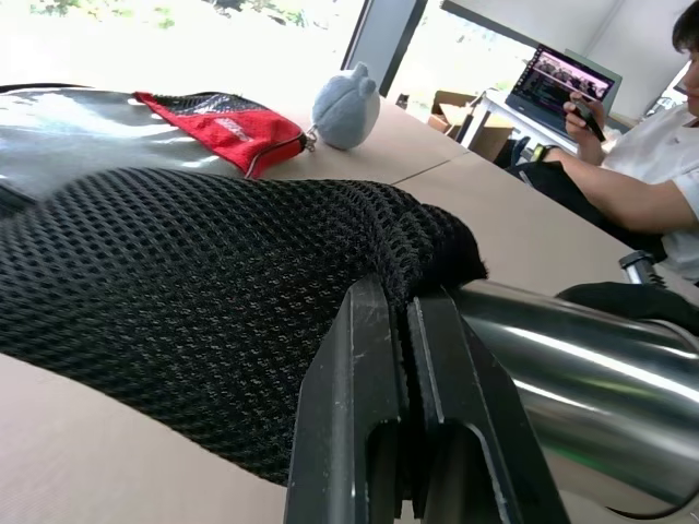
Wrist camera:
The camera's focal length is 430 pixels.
In the real scene, the point at 382,200 and the point at 422,367 are separated by 55 mm, point to point.
Looking through the camera, the point at 298,76 is about 604 mm away.
Measured from the camera, the closer of the point at 340,117 and the point at 422,367 is the point at 422,367.
In camera coordinates, the point at 632,179 has a depth of 840 mm.
Seen from the camera, the point at 265,230 lies at a depth of 117 mm.
Straight-line distance, the point at 340,117 to the point at 632,179: 701 mm.
